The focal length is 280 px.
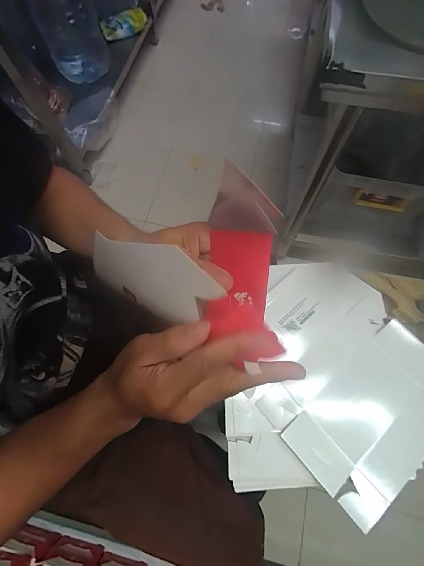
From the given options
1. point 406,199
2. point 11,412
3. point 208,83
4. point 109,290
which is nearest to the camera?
point 11,412

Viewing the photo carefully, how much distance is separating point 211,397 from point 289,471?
31.4 cm

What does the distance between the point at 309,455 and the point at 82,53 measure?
155.8cm

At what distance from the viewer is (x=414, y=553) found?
817mm

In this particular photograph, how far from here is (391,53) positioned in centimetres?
40.0

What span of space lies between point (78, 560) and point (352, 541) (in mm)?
760

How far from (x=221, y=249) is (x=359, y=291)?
0.386m

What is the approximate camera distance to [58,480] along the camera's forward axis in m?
0.270

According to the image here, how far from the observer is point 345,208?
0.991 m

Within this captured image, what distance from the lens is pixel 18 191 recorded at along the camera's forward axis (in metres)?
0.315

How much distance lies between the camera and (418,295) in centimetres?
111.8

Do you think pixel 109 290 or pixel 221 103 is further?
pixel 221 103

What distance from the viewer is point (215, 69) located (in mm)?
1657

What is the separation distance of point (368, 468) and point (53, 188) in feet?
2.003

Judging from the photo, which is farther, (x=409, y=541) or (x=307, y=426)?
(x=409, y=541)

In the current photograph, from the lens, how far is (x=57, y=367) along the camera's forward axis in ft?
1.121

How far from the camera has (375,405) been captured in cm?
48.6

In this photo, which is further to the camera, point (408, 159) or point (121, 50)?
point (121, 50)

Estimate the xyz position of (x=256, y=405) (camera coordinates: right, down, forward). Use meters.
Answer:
(0.074, 0.206, 0.474)

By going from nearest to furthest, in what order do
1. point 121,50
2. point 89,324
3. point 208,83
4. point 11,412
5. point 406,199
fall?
1. point 11,412
2. point 89,324
3. point 406,199
4. point 121,50
5. point 208,83

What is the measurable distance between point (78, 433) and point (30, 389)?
13.0 centimetres

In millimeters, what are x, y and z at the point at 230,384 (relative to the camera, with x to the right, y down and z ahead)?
(15, 81, 226)

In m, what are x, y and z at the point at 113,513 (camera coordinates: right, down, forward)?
(-0.140, 0.326, 0.402)
